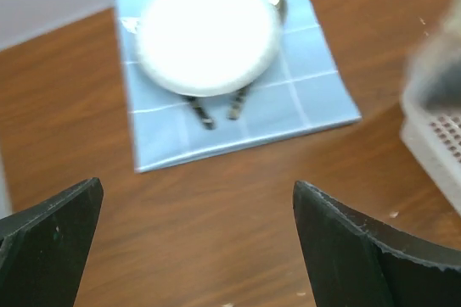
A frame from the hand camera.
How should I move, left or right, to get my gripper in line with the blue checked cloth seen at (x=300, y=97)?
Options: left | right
right
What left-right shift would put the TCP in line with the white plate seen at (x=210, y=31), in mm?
Right by 4 millimeters
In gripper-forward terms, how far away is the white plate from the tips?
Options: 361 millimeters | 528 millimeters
361 millimeters
